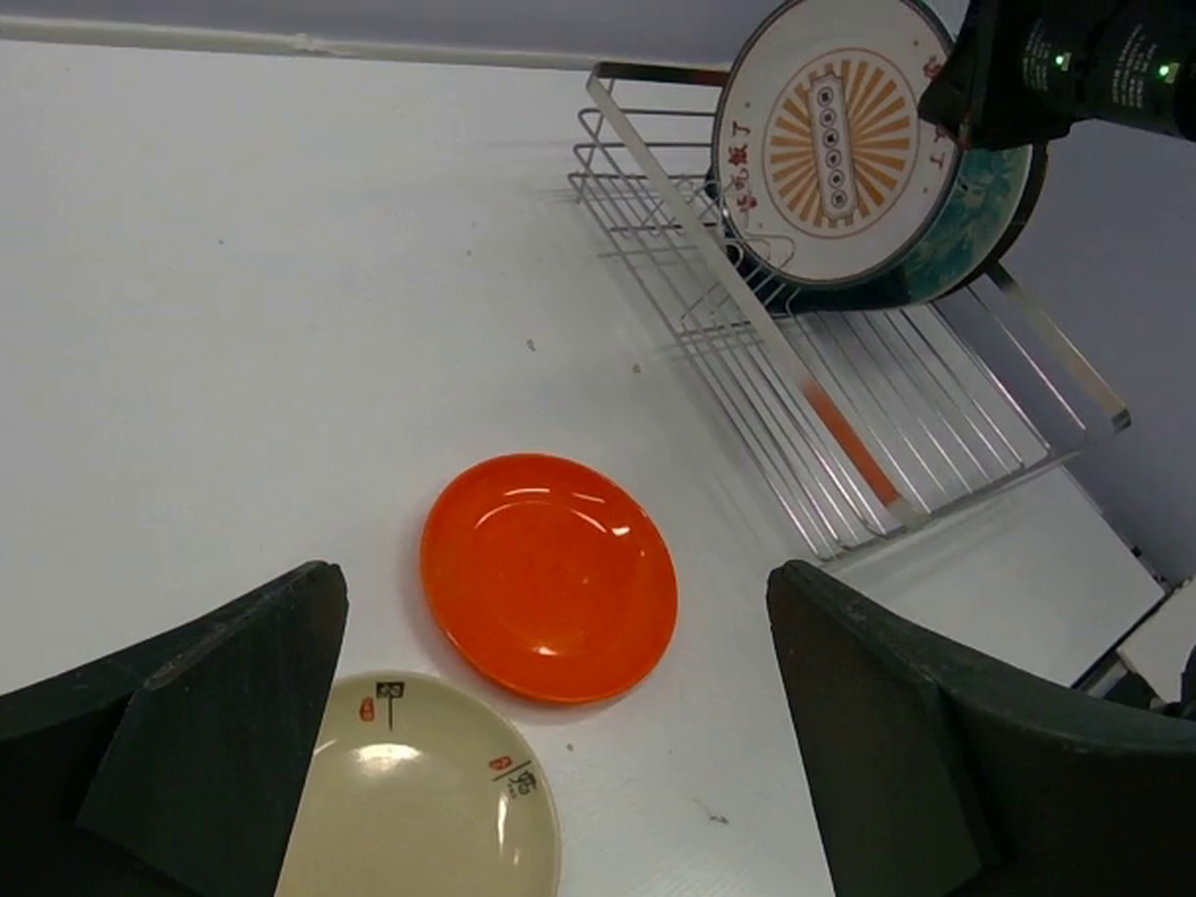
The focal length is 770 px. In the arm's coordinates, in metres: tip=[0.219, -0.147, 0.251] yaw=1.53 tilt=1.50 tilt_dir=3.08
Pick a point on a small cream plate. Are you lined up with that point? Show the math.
Small cream plate: at (426, 832)
Where the gripper would land, going straight down: (366, 818)
Offset right in the picture ≈ 0.028 m
Offset up in the picture ≈ -0.004 m
Picture right, in the arm's axes = (cos(yaw), sin(yaw)) = (cos(1.53), sin(1.53)) = (0.041, 0.999)
Picture up, in the arm's axes = (-sin(yaw), cos(yaw)) = (-0.999, 0.041)
Move = offset right × picture right + offset up × picture up = 0.028 × (0.041, 0.999) + (-0.004) × (-0.999, 0.041) = (0.005, 0.028) m
New position = tip + move = (0.219, -0.147) + (0.005, 0.028) = (0.224, -0.119) m
Length of the move = √(0.005² + 0.028²) = 0.028 m
Lined up (within 0.02 m)? 0.028 ≥ 0.02, so no
